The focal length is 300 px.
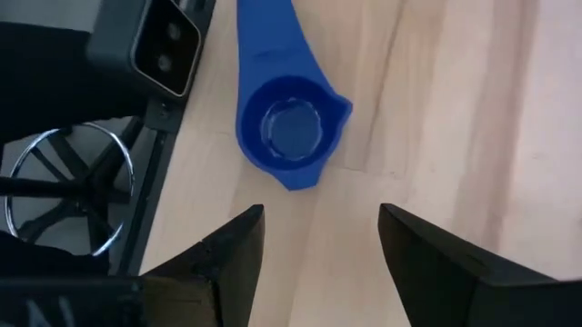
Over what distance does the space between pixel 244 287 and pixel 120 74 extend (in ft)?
0.40

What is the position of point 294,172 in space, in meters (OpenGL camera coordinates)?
(0.001, -0.003, -0.144)

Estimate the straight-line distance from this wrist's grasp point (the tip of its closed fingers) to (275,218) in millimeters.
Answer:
61

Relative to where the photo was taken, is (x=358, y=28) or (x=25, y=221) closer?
(x=358, y=28)

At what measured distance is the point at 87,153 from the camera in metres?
1.01

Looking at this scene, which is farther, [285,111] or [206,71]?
[206,71]

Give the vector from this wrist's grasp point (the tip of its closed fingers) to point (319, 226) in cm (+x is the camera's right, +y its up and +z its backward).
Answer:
(0.4, -1.5, -5.2)

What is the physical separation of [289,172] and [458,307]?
94 millimetres

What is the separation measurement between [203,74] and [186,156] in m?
0.05

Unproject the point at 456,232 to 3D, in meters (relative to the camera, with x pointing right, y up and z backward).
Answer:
(0.085, -0.034, -0.151)

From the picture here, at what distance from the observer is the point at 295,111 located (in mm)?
164

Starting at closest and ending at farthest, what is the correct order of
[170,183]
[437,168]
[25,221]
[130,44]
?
1. [130,44]
2. [437,168]
3. [170,183]
4. [25,221]

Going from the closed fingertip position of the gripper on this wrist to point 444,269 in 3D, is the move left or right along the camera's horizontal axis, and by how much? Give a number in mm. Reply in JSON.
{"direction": "right", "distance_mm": 24}

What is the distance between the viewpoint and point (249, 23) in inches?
6.58

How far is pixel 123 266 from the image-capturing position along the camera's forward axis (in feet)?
0.57

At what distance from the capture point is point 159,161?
0.595 ft

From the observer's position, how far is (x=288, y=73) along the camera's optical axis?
0.502 ft

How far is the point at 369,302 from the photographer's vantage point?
0.500 ft

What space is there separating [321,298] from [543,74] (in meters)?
0.17

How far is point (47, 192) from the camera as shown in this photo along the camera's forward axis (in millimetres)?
822

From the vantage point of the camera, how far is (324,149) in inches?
5.83

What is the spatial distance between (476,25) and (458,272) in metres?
0.16

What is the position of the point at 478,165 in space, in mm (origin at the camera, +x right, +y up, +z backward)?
(99, 0, -154)

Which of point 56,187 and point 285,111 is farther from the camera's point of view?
point 56,187

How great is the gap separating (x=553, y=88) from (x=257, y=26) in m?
0.16

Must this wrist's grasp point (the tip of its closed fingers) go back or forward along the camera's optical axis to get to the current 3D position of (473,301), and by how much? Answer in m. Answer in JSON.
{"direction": "back", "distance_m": 0.051}

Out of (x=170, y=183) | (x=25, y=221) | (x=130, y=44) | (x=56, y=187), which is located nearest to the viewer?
(x=130, y=44)
